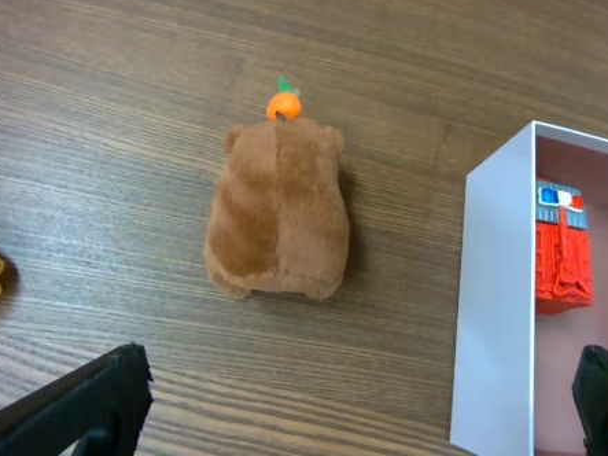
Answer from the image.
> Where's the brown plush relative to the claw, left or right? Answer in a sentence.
That's left.
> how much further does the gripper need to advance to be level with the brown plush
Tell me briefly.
12.0 cm forward.
